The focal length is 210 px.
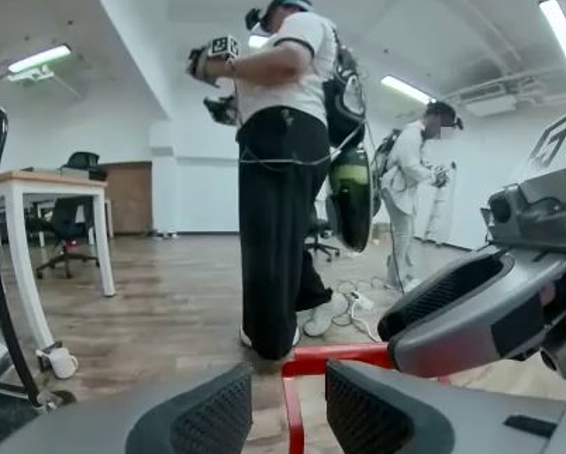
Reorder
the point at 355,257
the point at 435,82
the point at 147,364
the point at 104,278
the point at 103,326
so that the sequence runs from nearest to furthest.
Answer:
the point at 147,364, the point at 103,326, the point at 104,278, the point at 355,257, the point at 435,82

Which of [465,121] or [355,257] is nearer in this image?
[355,257]

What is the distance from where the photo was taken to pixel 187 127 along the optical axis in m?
3.606

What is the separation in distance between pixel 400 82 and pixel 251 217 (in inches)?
154.79

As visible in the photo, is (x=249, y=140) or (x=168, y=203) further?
(x=168, y=203)

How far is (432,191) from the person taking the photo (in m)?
4.581

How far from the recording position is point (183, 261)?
2.122 metres

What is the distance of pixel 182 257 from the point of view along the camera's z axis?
228.9 centimetres

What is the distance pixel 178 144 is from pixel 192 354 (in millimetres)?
3828

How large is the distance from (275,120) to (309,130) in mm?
110

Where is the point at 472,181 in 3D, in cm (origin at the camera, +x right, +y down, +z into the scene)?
(393.3, -108.7, 359.8)

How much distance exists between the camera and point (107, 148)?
328.9cm

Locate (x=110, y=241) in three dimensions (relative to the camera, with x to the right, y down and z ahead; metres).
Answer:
(-2.835, 0.165, 2.972)

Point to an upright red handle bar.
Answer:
(293, 447)

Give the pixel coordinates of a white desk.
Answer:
(14, 199)

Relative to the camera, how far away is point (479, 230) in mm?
3438

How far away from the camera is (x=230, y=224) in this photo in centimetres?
415.9

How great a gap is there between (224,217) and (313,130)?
365.5 cm

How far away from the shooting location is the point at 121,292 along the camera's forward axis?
4.124 feet
